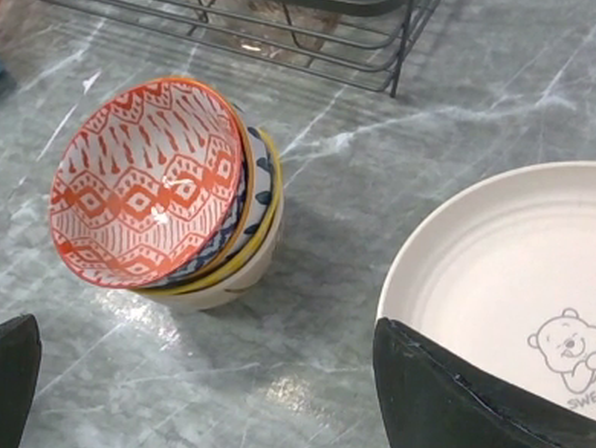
**Question:** Suppose you stand behind the camera facing the same way. Which shoulder, right or left, is the white plate @ 553,275 closer to?
**Answer:** right

**Question:** If the bear drawing @ 576,352 were slid sideways to the farther side edge of the photo, which edge would it reach, left or right?
**Answer:** left

